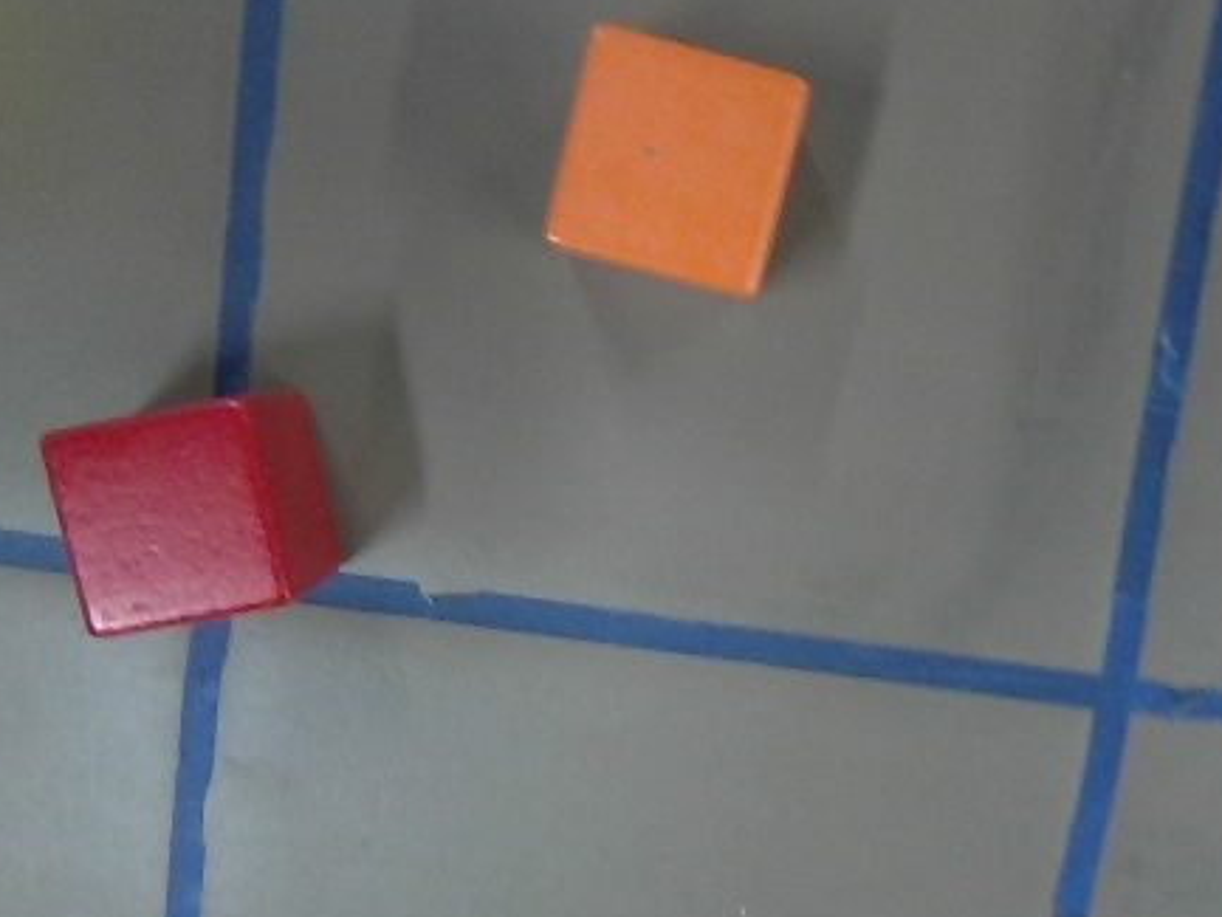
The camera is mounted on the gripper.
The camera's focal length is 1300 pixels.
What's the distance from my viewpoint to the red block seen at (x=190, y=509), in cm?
29.8 cm
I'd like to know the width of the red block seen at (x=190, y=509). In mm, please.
62 mm
